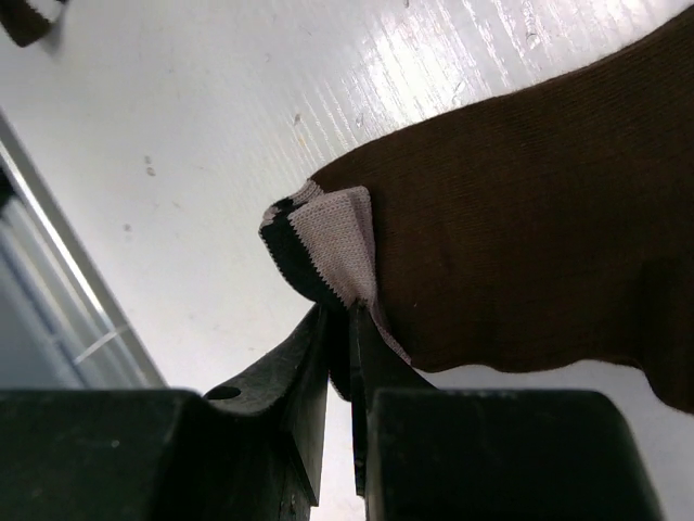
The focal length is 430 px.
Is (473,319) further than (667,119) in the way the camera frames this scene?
Yes

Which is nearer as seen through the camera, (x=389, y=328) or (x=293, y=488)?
(x=293, y=488)

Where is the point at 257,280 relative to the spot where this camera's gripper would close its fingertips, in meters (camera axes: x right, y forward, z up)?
(-0.037, 0.035, 0.009)

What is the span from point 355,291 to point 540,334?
0.057m

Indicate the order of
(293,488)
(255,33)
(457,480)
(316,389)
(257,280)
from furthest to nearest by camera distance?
(257,280) → (255,33) → (316,389) → (293,488) → (457,480)

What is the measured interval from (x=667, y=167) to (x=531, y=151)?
31mm

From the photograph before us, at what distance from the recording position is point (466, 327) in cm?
13.7

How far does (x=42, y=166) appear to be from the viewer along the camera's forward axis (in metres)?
0.229

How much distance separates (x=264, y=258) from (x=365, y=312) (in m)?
0.066

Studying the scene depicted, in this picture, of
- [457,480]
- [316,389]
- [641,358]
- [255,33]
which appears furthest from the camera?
[255,33]

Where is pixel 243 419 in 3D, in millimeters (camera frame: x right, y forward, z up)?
(-12, 45, -17)

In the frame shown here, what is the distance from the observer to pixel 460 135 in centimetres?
12.2

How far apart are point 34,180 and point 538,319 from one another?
26.8cm

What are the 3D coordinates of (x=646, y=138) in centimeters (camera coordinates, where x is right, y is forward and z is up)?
(7.0, 10.1, 2.9)

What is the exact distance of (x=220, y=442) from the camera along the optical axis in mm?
43

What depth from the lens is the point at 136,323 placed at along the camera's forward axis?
24.0 centimetres

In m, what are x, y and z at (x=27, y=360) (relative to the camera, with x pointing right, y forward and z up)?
(-0.243, 0.312, -0.076)

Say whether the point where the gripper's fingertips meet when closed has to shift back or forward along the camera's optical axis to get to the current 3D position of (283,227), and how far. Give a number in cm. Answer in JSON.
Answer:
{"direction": "back", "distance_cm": 2.3}

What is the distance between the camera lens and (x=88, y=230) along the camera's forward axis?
0.230 metres

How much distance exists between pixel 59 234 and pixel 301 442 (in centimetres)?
24.0

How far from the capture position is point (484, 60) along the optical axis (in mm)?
116

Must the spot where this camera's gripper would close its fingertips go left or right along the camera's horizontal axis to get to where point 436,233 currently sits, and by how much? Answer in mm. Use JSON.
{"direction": "right", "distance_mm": 30}

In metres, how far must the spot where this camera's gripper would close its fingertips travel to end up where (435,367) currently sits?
0.038

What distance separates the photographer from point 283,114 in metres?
0.151

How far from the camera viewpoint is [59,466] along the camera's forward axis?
31 millimetres

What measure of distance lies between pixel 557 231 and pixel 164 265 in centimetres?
17.7

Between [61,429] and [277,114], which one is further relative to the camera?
[277,114]
